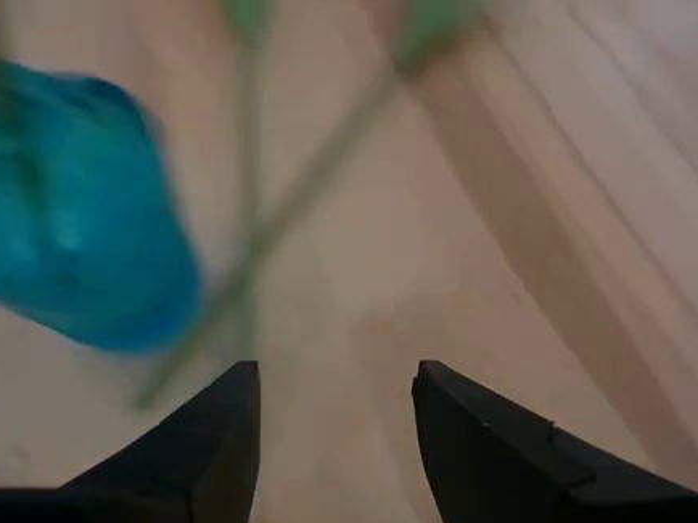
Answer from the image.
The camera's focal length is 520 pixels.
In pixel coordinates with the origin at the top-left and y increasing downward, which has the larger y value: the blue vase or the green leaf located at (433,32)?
The blue vase

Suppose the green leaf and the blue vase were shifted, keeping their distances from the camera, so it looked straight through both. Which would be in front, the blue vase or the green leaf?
The blue vase

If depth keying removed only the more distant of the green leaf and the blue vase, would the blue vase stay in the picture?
Yes

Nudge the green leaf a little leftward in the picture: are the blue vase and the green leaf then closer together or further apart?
Closer together

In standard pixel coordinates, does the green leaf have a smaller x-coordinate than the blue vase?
No

